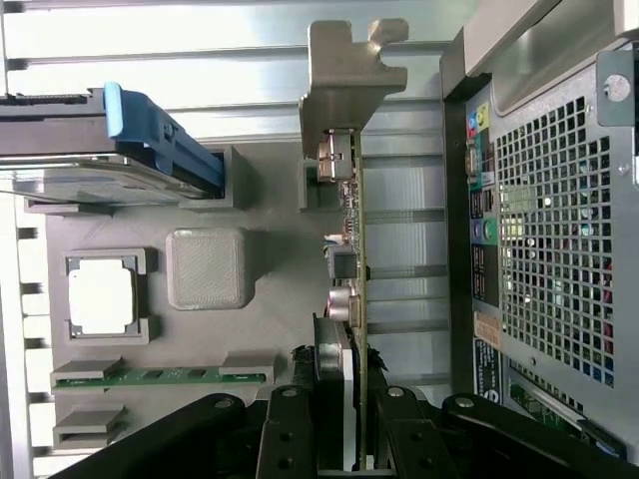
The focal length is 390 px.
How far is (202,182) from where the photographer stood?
0.20m

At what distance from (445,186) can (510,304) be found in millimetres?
91

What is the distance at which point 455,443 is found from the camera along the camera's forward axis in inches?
3.69

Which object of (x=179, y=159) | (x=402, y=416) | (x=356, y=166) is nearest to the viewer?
(x=402, y=416)

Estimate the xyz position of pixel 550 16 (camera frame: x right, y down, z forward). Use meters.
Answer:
(0.102, -0.100, 0.171)

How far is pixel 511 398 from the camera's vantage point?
0.836 feet

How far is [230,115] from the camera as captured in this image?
0.28m

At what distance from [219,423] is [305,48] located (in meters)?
0.26

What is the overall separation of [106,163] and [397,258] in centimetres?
20.2

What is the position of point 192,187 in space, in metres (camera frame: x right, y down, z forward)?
(-0.063, -0.028, 0.194)

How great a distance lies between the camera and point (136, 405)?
27.5 cm

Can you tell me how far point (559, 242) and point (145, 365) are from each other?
0.27 m

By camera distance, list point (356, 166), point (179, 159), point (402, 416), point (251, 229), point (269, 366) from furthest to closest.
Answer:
point (251, 229), point (269, 366), point (179, 159), point (356, 166), point (402, 416)

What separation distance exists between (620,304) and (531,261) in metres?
0.06

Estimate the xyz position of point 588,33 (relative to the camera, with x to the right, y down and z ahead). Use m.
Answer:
(0.099, -0.077, 0.142)

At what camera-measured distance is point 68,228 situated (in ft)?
0.89

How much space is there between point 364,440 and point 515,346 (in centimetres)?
13.2

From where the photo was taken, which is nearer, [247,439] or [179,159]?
[247,439]

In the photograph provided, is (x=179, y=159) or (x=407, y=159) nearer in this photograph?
(x=179, y=159)

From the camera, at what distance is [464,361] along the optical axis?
26.9cm

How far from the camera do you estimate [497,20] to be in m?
0.19

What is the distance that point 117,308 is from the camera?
25.9cm

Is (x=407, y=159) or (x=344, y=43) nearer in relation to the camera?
(x=344, y=43)
